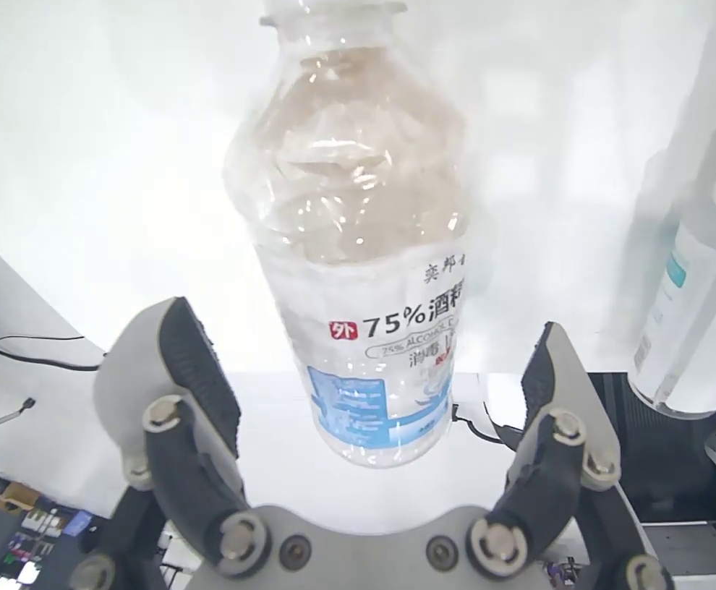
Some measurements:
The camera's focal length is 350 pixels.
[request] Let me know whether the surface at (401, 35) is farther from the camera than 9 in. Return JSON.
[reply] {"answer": false}
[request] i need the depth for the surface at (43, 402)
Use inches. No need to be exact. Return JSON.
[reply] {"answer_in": 73}
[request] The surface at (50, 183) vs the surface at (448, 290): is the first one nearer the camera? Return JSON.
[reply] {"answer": false}
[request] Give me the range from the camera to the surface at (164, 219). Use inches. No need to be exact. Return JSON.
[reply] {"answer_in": 6}
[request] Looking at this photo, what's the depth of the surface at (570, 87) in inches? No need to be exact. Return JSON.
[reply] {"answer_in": 4}
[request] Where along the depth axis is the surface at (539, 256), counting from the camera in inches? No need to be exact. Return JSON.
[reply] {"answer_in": 6}
